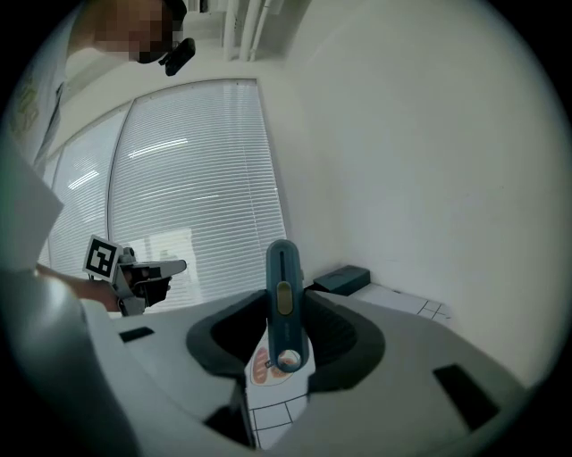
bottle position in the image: no bottle in view
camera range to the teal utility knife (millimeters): 100
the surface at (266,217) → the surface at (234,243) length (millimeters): 223
